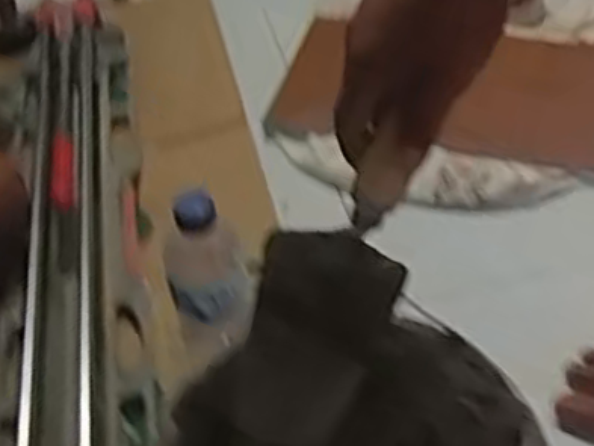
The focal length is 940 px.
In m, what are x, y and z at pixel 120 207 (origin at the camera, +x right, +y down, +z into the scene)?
(-0.195, -0.017, 1.020)

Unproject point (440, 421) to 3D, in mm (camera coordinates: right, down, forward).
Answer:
(98, 135, 648)

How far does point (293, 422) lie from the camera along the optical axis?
589 mm

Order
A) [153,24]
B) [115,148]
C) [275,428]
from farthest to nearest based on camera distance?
[153,24], [115,148], [275,428]

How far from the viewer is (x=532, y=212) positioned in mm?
1006

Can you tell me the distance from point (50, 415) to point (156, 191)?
340 mm

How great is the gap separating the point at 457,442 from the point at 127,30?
80.2 centimetres

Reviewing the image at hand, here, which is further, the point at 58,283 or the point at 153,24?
the point at 153,24

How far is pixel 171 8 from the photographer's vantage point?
1.27 meters

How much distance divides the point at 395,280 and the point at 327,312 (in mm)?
49

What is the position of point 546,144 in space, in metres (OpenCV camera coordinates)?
(0.279, -0.089, 1.060)

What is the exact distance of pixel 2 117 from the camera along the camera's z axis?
1175 millimetres

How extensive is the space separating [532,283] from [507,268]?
0.03 meters

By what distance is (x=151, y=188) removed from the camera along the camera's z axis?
3.521 feet

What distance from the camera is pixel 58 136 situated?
100.7cm

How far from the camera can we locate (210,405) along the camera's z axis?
0.67 m

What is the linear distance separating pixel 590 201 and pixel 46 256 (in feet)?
1.90

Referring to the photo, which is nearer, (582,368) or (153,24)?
(582,368)

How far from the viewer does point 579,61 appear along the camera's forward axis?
3.768ft

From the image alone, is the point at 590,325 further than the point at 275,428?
Yes

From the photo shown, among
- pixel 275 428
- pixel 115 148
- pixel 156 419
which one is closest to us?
pixel 275 428

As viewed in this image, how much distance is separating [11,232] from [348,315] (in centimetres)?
44.4

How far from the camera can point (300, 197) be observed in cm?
104.2
